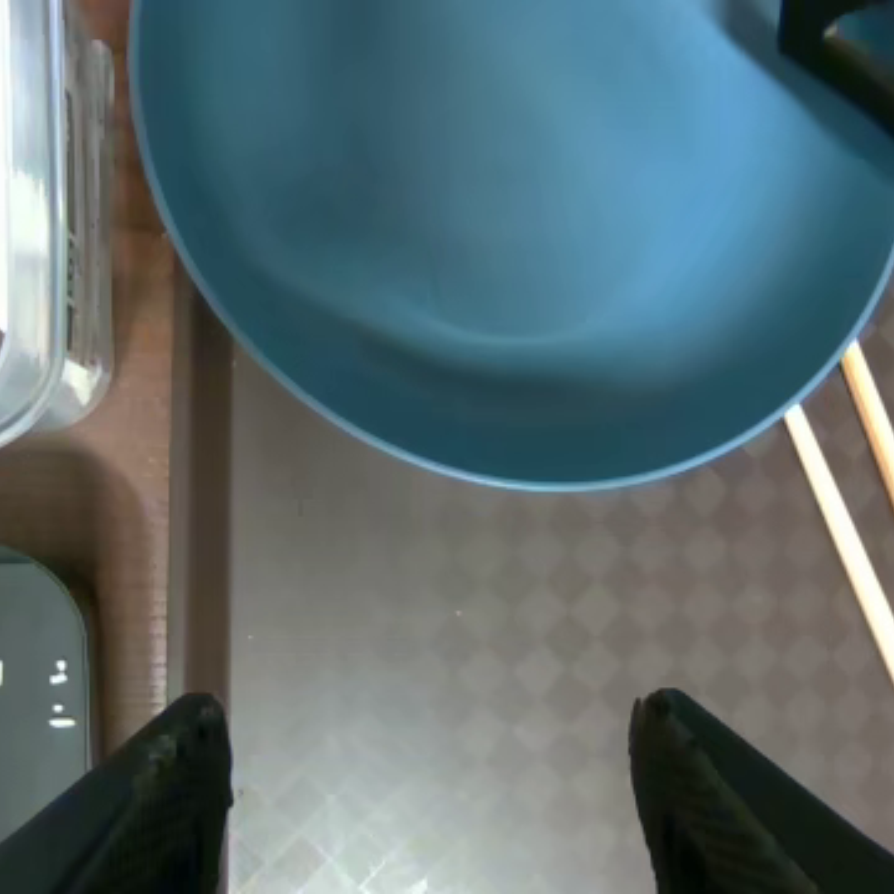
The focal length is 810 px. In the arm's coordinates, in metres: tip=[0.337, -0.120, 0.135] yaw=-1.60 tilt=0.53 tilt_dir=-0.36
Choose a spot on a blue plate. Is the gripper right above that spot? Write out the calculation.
Blue plate: at (535, 214)
Going straight down, the gripper lands at: (337, 586)
Offset right in the image ≈ 0.058 m
Offset up in the image ≈ 0.111 m
Image right, in the arm's axes = (cos(yaw), sin(yaw)) = (cos(-1.60), sin(-1.60)) = (-0.029, -1.000)
Image up, in the arm's axes = (-sin(yaw), cos(yaw)) = (1.000, -0.029)
Move = offset right × image right + offset up × image up = 0.058 × (-0.029, -1.000) + 0.111 × (1.000, -0.029) = (0.109, -0.061) m
New position = tip + move = (0.337, -0.120) + (0.109, -0.061) = (0.446, -0.181) m
Length of the move = √(0.109² + (-0.061)²) = 0.125 m
Lined up (within 0.02 m)? 0.125 ≥ 0.02, so no
